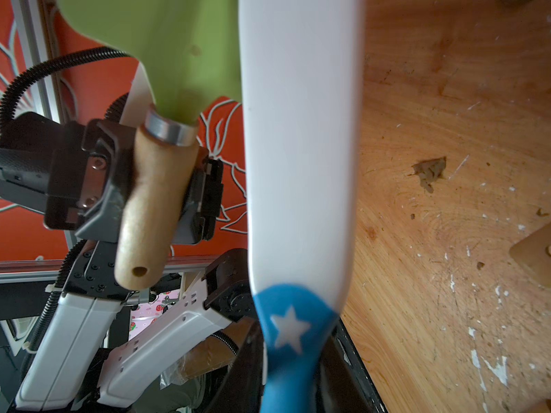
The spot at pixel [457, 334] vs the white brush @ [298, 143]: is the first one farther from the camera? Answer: Yes.
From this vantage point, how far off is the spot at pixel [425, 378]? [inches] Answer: Estimated at 7.5 in.
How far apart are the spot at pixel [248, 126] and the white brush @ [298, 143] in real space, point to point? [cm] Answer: Looks like 1.3 cm.
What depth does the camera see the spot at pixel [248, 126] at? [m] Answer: Its depth is about 0.055 m.
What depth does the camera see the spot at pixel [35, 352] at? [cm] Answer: Its depth is about 26.9 cm.
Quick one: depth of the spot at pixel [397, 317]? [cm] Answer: That's 21.9 cm.
